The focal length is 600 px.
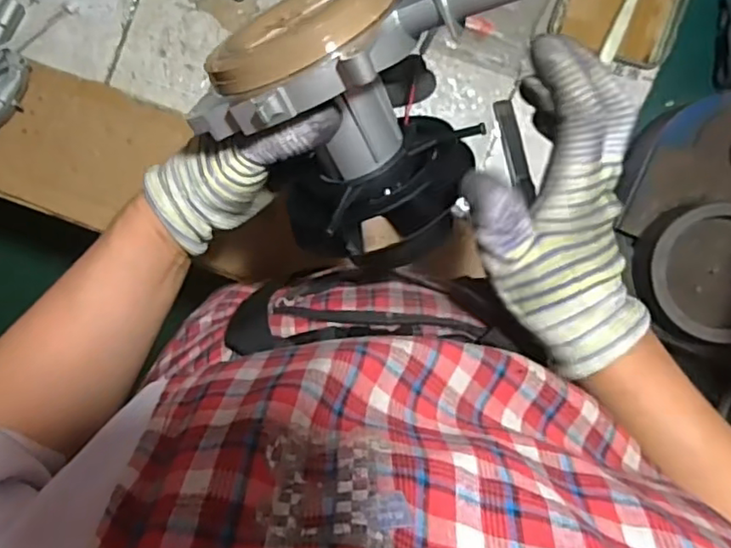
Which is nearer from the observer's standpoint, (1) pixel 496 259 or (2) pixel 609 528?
(2) pixel 609 528

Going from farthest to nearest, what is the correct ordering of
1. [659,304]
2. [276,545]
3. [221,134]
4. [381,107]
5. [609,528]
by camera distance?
[659,304], [381,107], [221,134], [609,528], [276,545]

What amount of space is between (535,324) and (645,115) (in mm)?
442

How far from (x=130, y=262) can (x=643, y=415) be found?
0.281 metres

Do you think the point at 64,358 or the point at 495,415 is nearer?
the point at 495,415

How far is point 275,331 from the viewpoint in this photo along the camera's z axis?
0.378 meters

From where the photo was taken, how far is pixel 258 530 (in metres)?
0.184

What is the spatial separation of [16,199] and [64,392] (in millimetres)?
405

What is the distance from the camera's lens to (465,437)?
244 millimetres

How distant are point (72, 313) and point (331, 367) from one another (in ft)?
0.578

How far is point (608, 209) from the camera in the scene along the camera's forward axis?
326 mm

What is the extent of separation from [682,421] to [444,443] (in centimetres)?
17.4

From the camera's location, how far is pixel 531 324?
344 mm

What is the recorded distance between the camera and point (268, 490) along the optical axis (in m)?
0.196

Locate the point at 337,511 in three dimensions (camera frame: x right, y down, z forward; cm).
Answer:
(-1.1, 7.1, 19.3)

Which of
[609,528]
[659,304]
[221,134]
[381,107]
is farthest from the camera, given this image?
[659,304]

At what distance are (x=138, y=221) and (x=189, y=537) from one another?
0.204 meters

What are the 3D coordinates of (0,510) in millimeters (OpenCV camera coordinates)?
(-152, 98, 238)

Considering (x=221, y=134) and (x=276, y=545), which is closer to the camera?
(x=276, y=545)

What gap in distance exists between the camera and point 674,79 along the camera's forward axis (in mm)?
685

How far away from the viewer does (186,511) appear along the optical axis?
0.596 feet

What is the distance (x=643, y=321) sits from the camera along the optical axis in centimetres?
34.9

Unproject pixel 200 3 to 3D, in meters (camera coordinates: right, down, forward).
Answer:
(-0.185, -0.302, 0.626)
